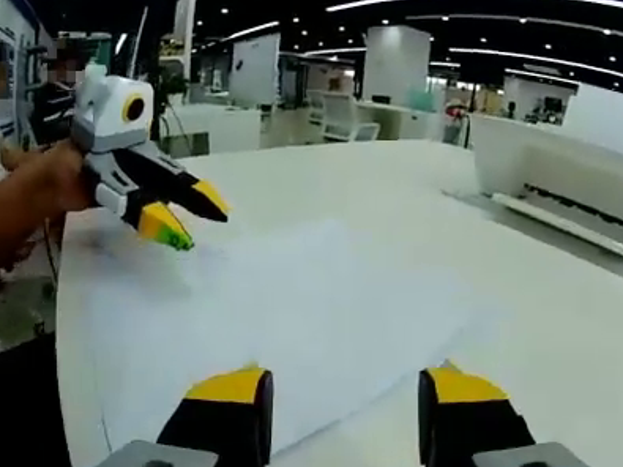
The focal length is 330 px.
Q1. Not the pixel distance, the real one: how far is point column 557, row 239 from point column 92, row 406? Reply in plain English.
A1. Close to 21.4 inches.

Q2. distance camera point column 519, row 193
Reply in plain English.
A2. 19.7 inches or so.

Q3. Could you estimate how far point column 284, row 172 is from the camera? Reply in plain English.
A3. Around 24.5 inches.

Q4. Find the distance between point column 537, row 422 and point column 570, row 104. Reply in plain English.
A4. Somewhere around 29.4 inches.

